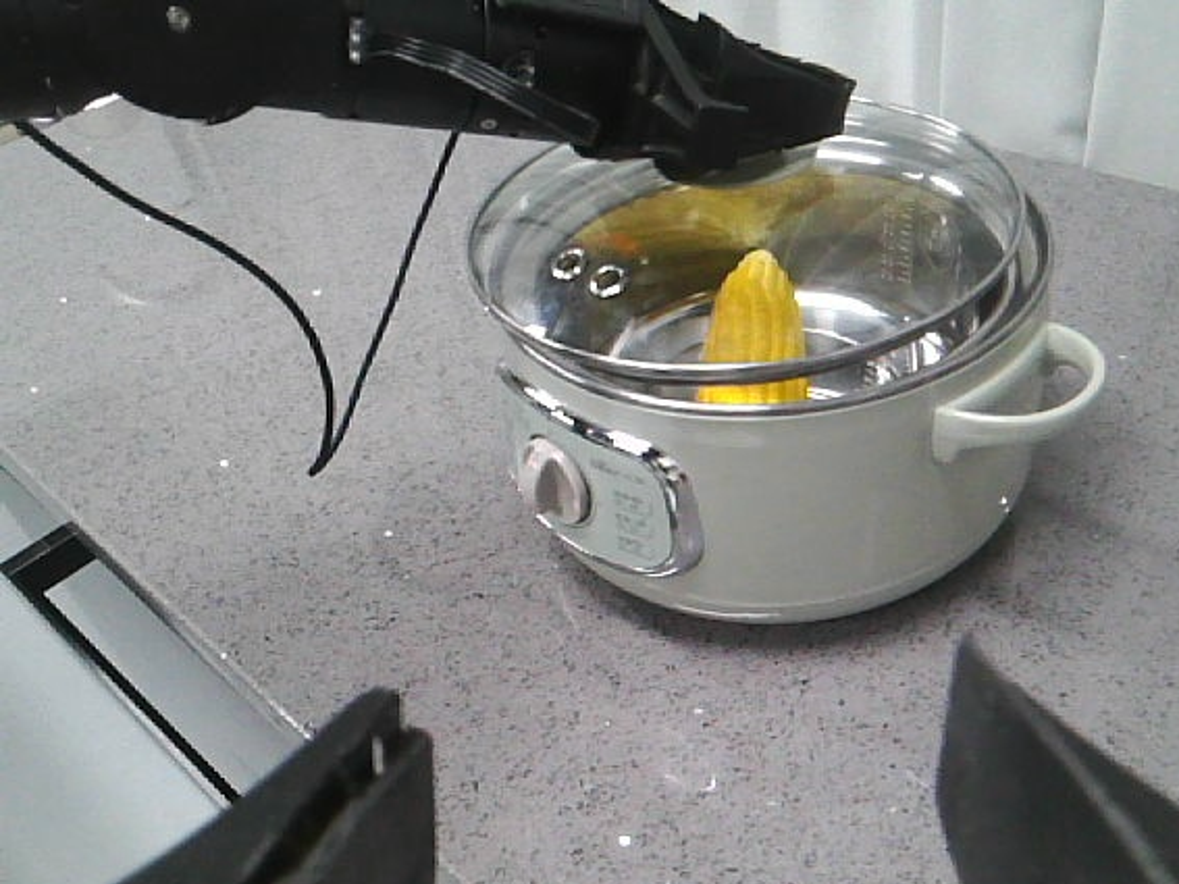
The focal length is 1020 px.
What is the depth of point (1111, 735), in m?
0.401
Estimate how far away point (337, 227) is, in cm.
78.7
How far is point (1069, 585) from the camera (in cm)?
45.8
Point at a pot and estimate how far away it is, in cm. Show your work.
Location: (824, 504)
Edges: (509, 412), (1061, 325)
Span in the image = sqrt((1061 - 509)^2 + (412 - 325)^2) = 559 px
Actual span: about 22.1 cm
Depth = focal length * actual span / span in the image = 1020 * 22.1 / 559 = 40.3 cm
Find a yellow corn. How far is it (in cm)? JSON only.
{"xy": [755, 313], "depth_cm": 47.8}
